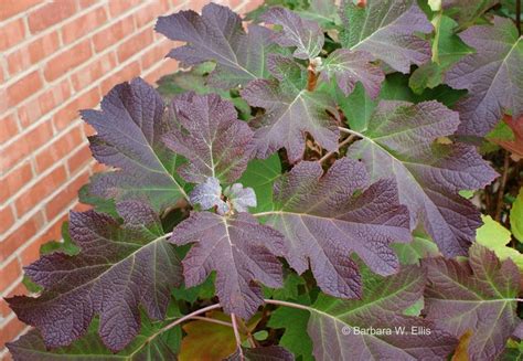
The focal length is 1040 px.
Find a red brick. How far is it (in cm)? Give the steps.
Position in the image: (32, 53)
Endpoints: (8, 67), (57, 38)
Span in the image = √((57 − 8)² + (67 − 38)²) = 57 px
Physical span ≈ 16.8 cm
Distance = focal length × physical span / span in the image = 1040 × 16.8 / 57 = 306.5 cm
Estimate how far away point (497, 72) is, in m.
2.145
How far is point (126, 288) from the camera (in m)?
1.806
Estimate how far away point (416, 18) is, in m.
2.098
